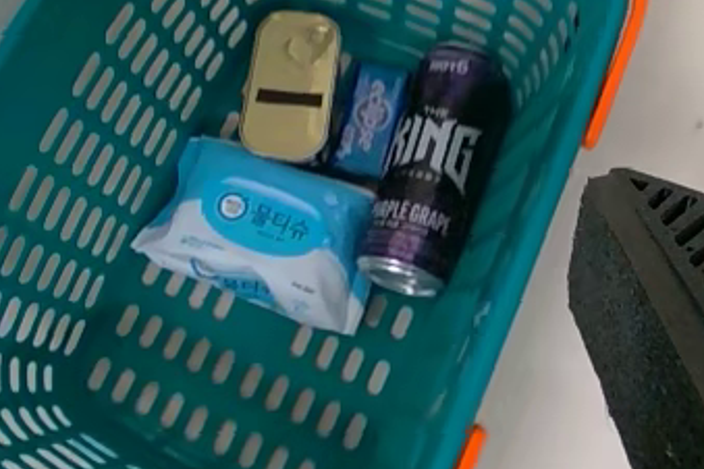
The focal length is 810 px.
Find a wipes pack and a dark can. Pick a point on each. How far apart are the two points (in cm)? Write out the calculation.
Wipes pack: at (264, 229), depth ≈ 49.6 cm
Dark can: at (453, 123), depth ≈ 49.6 cm
Gap in the image plane ≈ 13.2 cm
Depth gap = 49.6 - 49.6 = 0.0 cm
Total distance = sqrt(gap in the image plane^2 + depth gap^2) = sqrt(13.2^2 + 0.0^2) = 13.2 cm
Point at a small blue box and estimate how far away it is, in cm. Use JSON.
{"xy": [374, 104], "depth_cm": 54.4}
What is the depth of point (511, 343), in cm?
37.6
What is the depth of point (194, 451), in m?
0.50
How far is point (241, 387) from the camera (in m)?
0.51
